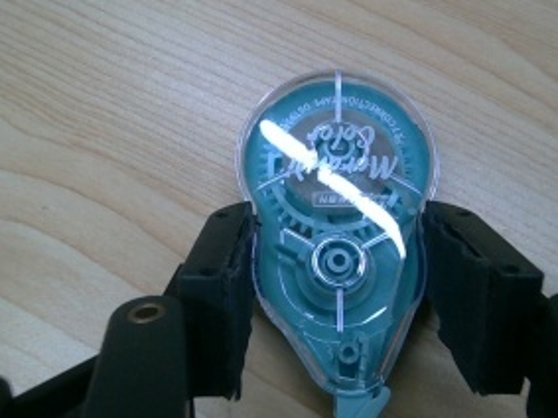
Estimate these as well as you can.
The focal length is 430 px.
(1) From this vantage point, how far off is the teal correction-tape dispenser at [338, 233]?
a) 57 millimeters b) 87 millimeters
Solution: b
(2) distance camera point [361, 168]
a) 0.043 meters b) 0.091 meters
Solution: b
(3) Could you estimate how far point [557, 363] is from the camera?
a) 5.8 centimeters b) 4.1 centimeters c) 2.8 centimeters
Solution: a
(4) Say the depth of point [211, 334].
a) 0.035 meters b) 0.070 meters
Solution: b
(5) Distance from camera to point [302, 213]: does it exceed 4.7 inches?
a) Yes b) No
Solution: b
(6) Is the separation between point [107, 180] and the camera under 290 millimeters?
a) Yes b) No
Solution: a
